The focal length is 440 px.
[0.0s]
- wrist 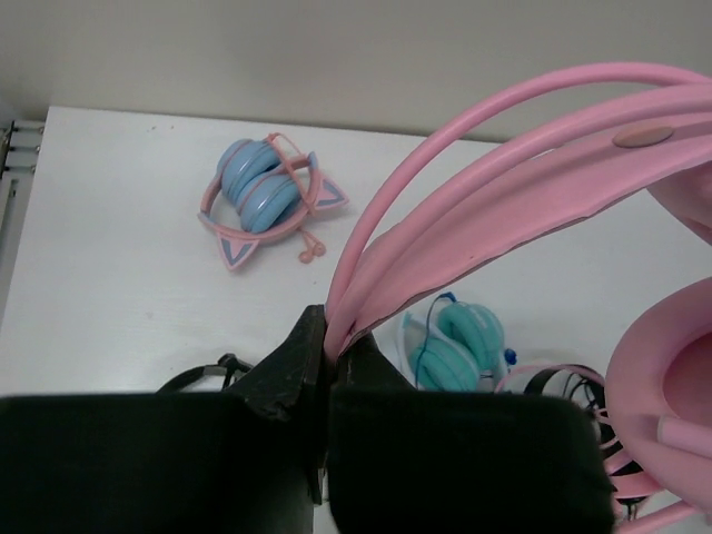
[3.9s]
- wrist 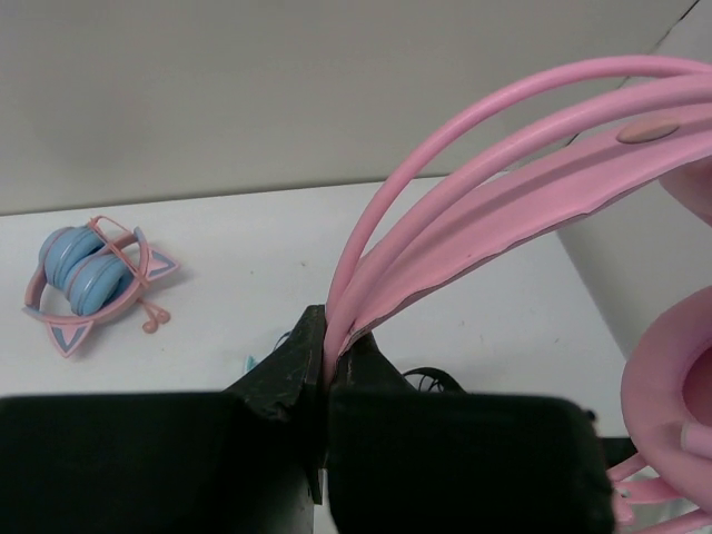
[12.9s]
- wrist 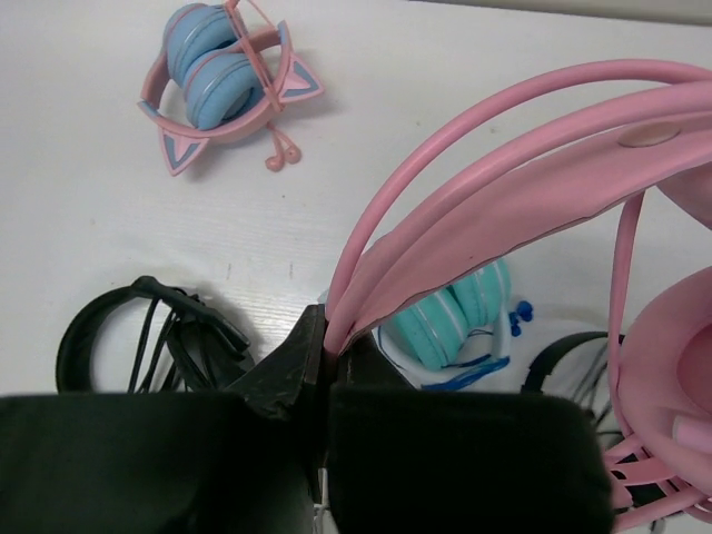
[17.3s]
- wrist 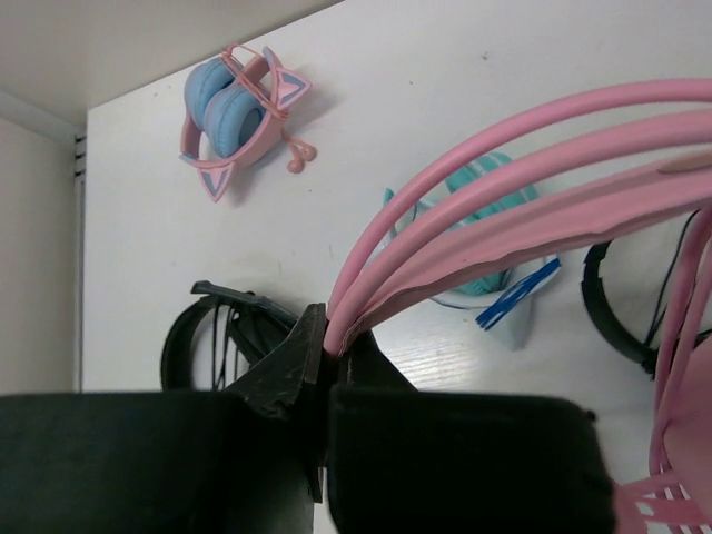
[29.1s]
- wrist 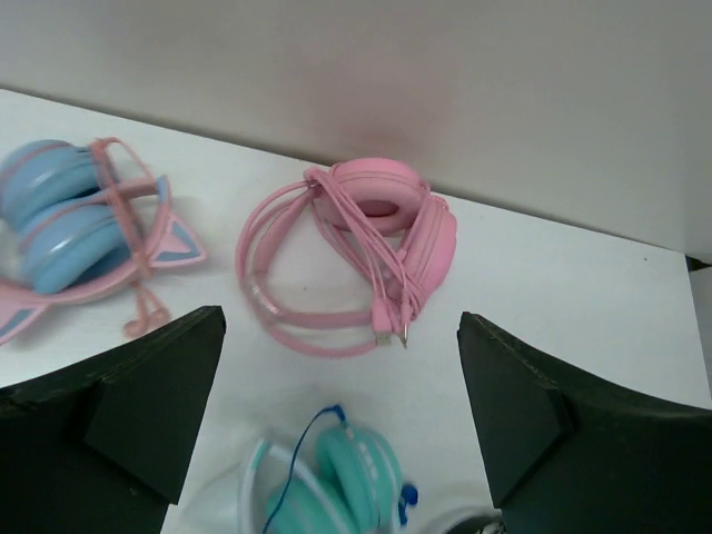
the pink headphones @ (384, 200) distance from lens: 41 centimetres
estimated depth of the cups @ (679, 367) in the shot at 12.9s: 18 centimetres
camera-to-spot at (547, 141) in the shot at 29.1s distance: 43 centimetres
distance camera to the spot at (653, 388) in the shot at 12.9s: 18 centimetres
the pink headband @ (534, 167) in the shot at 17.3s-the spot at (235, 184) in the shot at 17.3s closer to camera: the pink headband @ (534, 167) in the shot at 17.3s
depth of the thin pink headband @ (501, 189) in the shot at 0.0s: 11 centimetres
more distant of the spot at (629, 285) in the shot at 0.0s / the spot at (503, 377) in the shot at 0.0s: the spot at (629, 285) in the shot at 0.0s
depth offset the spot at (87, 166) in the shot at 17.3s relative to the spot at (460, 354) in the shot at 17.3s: 23 centimetres
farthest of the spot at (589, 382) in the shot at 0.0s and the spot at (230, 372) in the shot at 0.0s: the spot at (589, 382) in the shot at 0.0s
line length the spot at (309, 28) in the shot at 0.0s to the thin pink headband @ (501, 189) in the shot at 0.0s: 46 centimetres
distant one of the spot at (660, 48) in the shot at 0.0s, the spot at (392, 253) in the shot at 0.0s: the spot at (660, 48) in the shot at 0.0s
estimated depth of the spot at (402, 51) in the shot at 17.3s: 50 centimetres
